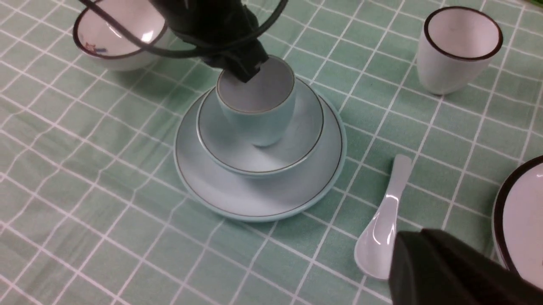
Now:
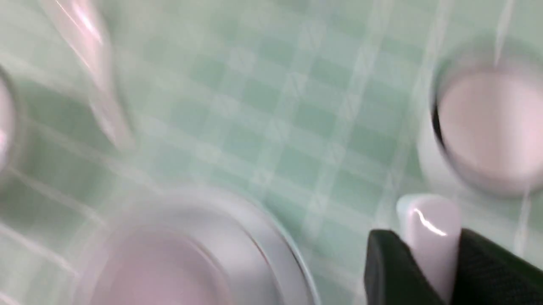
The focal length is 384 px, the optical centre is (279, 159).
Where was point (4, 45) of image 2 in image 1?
out of view
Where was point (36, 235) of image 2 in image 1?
[158, 99]
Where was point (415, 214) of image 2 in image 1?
moved
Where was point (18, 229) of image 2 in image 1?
[146, 96]
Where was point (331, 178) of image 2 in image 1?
[357, 76]
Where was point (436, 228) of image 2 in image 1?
moved
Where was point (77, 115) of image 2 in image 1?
hidden
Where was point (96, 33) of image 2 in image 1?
out of view
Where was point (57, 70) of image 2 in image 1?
out of view
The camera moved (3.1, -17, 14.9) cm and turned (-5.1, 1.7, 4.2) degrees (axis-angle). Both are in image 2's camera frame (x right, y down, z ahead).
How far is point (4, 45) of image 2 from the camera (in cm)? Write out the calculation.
Same point in image 1: out of view, so can't triangulate
Depth ≈ 38.3 cm
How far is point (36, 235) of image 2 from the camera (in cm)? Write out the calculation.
Same point in image 1: (158, 99)
Lens distortion: small
Corrected for the turn = (158, 99) rotated by (5.1, -1.7, -4.2) degrees = (138, 72)
Disparity in y = 72 - 235 = -163 px
Pixels from centre = 72 - 159 = -87 px
Depth = (focal length · move down - pixels from centre · move ahead) / disparity = (384 · (-17) - (-87) · 14.9) / (-163) = (-6528 - (-1296.3)) / (-163) = -5231.7 / (-163) = 32.1 cm
